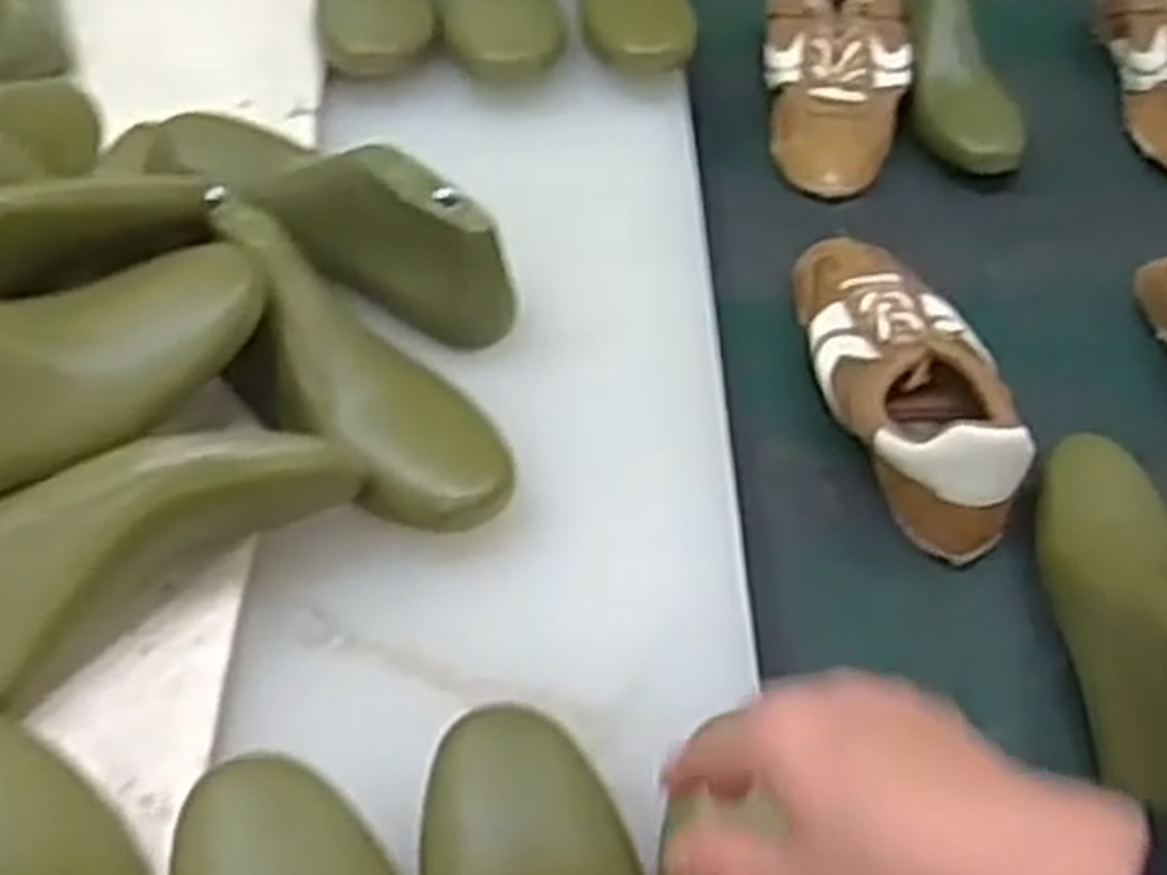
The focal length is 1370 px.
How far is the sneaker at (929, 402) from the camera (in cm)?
77.0
